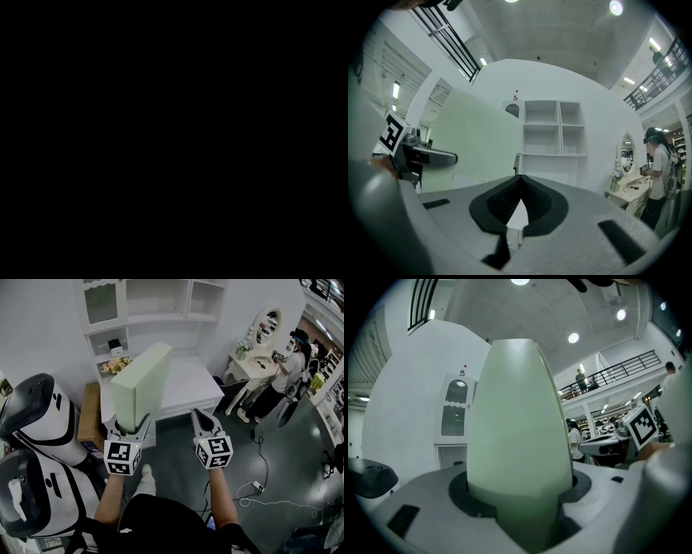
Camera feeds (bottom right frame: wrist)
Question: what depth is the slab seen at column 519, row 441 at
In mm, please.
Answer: 49 millimeters

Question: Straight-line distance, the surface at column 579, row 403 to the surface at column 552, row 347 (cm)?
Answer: 301.1 centimeters

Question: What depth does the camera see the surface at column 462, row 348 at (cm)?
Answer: 97.6 centimeters

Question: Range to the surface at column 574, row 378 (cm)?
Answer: 392.6 centimeters

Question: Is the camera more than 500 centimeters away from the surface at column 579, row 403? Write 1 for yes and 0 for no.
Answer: 0

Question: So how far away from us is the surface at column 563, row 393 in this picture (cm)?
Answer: 433.2 centimeters

